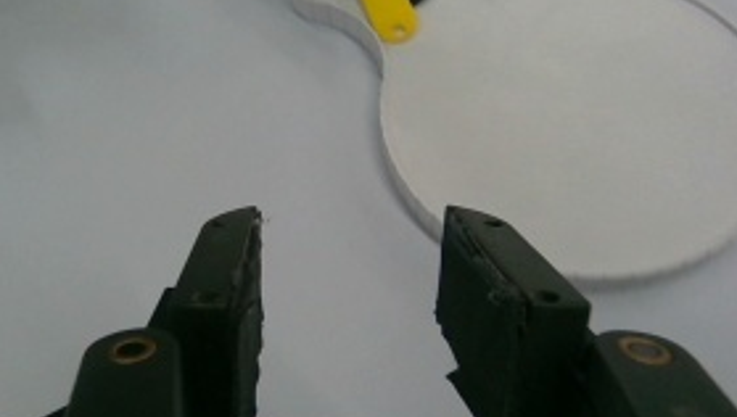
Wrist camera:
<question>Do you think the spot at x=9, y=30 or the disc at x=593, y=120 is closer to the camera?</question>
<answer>the disc at x=593, y=120</answer>
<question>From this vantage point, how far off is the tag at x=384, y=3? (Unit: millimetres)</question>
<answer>Approximately 298 mm.</answer>
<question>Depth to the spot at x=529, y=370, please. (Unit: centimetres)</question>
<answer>I'd estimate 8 cm.</answer>
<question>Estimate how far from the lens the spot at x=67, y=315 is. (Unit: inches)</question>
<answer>The camera is 10 in from the spot at x=67, y=315.</answer>
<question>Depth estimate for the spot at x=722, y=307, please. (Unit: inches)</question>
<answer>Somewhere near 9 in.</answer>
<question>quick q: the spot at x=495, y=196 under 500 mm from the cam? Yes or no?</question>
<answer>Yes.</answer>
